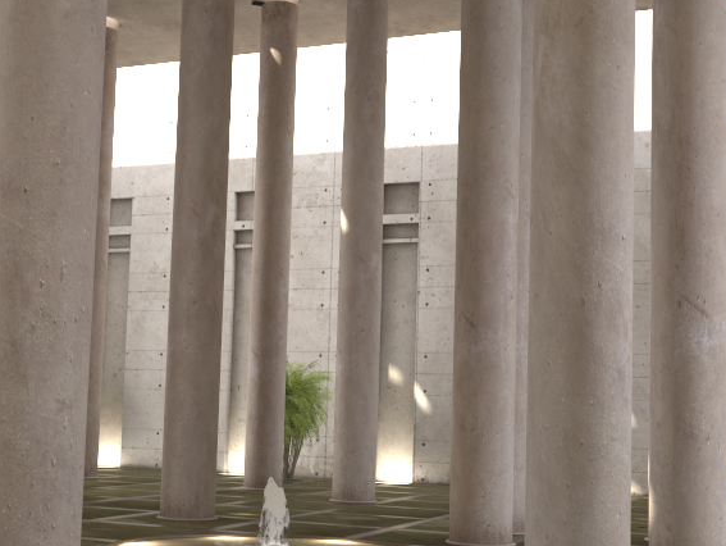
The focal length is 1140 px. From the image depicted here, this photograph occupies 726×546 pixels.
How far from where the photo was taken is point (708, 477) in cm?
1186

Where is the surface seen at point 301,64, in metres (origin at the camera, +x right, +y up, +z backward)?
(-1.62, 5.44, -29.98)

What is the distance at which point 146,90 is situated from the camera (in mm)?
31448

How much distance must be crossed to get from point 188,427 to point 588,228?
898 centimetres

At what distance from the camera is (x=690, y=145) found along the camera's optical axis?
12.3m

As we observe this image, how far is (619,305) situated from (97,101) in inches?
162

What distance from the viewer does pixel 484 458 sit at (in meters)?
14.1

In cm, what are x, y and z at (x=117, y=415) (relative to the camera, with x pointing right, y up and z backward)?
(-672, -390, -3072)

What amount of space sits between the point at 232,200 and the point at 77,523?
22789mm

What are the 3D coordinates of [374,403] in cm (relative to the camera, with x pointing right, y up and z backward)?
(21, -240, -2086)

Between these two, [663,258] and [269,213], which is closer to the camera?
[663,258]

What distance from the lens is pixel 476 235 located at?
14507mm

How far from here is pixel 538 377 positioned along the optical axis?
8728 mm

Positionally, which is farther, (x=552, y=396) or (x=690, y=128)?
(x=690, y=128)

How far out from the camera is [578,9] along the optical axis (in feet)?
29.2

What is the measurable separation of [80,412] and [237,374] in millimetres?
22029

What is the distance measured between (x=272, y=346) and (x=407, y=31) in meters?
8.37

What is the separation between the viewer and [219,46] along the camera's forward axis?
16963mm

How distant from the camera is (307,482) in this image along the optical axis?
2610 cm

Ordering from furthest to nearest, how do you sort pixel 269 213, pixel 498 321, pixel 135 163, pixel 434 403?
1. pixel 135 163
2. pixel 434 403
3. pixel 269 213
4. pixel 498 321

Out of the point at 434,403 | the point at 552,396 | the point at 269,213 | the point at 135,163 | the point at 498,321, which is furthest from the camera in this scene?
the point at 135,163

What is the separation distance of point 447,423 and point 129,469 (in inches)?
332
